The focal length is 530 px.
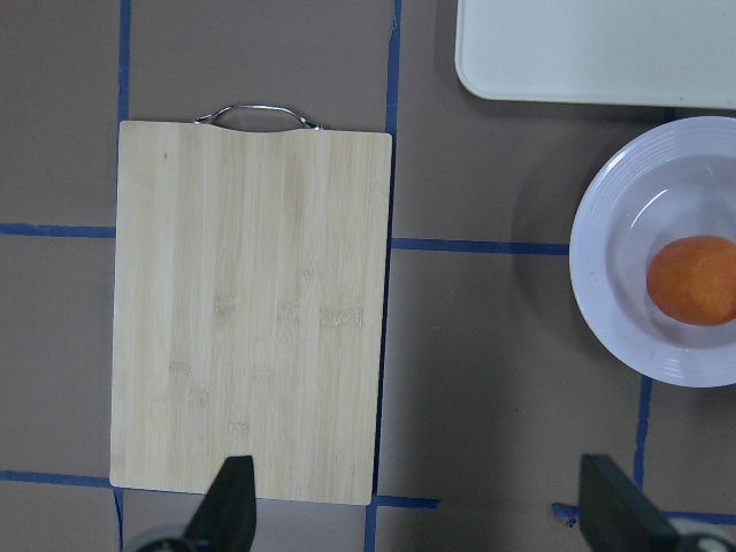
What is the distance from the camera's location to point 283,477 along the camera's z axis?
0.47 m

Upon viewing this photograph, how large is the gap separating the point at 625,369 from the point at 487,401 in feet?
0.41

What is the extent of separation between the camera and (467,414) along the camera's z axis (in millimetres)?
480

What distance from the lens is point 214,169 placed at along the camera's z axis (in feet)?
1.49

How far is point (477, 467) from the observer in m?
0.48

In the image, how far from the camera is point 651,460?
48.0cm

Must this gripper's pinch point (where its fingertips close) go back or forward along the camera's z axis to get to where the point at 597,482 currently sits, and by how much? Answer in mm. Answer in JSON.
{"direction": "back", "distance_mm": 26}

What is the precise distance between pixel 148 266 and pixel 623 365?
1.407ft

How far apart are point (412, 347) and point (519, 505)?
0.576 ft

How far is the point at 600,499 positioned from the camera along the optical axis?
0.13 m

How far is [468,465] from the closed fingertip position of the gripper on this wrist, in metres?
0.35

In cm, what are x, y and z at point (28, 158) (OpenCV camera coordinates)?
(-30.9, -10.5, 47.5)

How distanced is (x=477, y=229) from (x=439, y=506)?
0.837 ft

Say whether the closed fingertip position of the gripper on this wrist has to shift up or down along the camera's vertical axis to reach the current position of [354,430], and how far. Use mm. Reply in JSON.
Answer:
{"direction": "down", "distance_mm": 79}

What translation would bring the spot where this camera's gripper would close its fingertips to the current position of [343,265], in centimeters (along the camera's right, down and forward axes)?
(-3.8, -6.7, 29.9)

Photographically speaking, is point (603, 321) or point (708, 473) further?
point (708, 473)

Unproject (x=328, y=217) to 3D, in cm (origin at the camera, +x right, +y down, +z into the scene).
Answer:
(-3.8, -4.9, 45.6)

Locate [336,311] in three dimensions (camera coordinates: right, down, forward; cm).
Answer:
(-3.2, 3.1, 46.2)

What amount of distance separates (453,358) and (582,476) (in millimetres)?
332

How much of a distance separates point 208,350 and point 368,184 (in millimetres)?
201

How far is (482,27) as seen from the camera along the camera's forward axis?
1.485 ft

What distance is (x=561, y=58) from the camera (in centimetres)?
45.3

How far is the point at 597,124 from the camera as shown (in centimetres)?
45.9
